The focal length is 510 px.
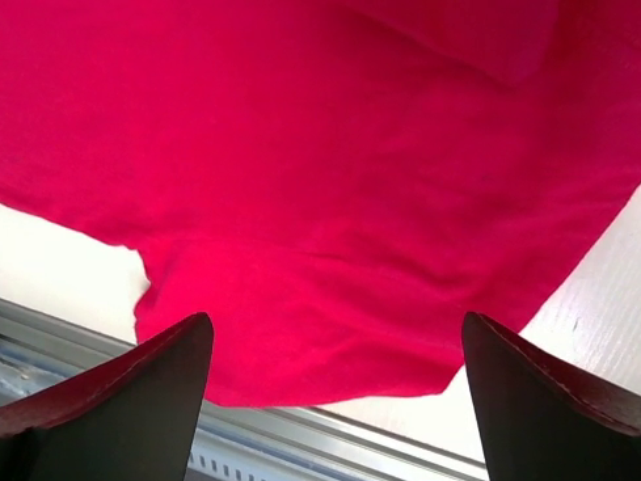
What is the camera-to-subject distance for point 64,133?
28.3 centimetres

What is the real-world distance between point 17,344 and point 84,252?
0.515ft

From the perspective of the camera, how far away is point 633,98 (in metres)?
0.18

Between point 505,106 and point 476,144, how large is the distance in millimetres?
18

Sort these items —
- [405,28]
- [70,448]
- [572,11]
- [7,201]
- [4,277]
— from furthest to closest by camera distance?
[4,277]
[7,201]
[405,28]
[572,11]
[70,448]

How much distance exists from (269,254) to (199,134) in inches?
2.76

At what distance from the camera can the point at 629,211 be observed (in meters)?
0.20

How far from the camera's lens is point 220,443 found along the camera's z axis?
0.40m

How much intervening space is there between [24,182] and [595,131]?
1.011 feet

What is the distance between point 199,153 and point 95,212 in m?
0.09

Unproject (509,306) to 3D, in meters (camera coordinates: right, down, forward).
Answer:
(0.088, 0.031, 0.234)

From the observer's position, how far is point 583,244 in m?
0.21

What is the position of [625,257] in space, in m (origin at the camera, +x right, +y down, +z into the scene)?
(0.128, 0.007, 0.209)

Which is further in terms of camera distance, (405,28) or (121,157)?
(121,157)

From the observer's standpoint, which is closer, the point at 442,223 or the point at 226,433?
the point at 442,223

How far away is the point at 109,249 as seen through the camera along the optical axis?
323 mm

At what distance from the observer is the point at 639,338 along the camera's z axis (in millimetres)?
226

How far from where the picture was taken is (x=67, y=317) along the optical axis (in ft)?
1.25

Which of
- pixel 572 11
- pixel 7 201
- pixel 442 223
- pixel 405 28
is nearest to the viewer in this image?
pixel 572 11

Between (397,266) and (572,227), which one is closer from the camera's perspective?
(572,227)

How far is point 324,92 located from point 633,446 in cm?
18.4

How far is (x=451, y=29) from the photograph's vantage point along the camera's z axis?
186 millimetres

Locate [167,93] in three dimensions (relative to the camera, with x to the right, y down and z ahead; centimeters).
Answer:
(-7.2, -6.9, 24.6)
